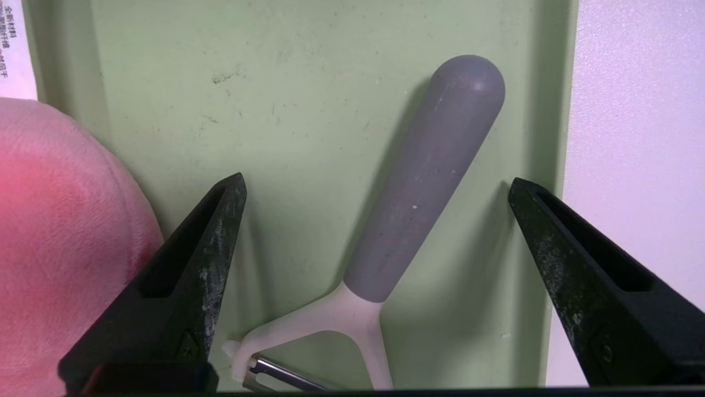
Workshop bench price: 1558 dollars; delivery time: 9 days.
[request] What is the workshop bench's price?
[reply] The workshop bench's price is 1558 dollars.
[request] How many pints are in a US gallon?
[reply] There are 8 US pints in a US gallon.
[request] How far away does the point at 650,344 sit from the point where this was shot? No need to be exact.
[reply] about 6 cm
[request] Which is farther from the spot the photo was taken from, the point at 232,304 or the white Y-peeler seen at 424,182?
[reply] the point at 232,304
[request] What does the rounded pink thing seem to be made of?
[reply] It seems to be made of soft, plush fabric.
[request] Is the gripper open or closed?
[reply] The gripper is open, with its two fingers well apart.
[request] depth from camera for the point at 450,101
No need to be exact.
[reply] about 10 cm
[request] depth of the point at 438,198 relative to the point at 157,358, how much more
No need to be exact.
[reply] about 5 cm
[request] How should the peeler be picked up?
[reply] Grasp it by the handle and keep clear of the metal blade.
